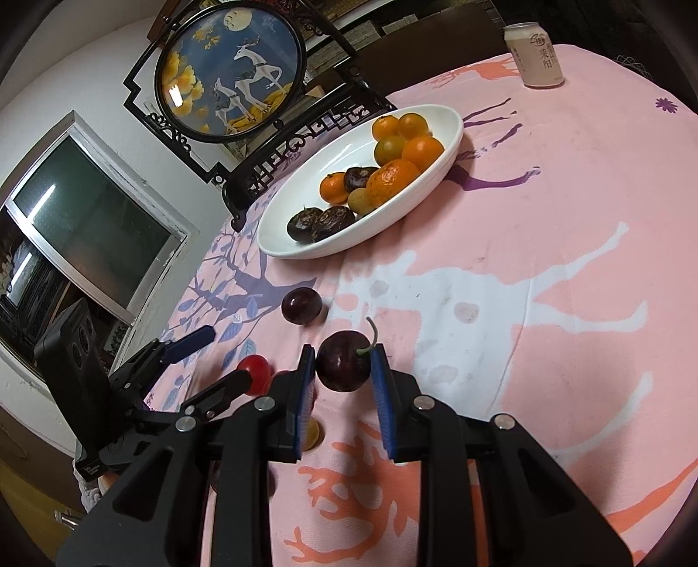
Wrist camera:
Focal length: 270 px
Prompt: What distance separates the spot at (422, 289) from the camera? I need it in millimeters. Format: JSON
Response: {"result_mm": 163}

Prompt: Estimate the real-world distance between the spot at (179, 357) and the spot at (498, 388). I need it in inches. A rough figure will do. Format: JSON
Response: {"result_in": 10}

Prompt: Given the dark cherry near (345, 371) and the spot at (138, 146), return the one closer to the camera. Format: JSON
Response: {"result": "dark cherry near (345, 371)"}

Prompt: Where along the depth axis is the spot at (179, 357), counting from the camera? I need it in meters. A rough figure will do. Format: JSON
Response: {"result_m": 0.20}

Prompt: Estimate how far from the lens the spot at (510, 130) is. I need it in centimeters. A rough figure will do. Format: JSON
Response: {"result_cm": 19}

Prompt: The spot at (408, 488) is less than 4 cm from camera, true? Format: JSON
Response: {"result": false}

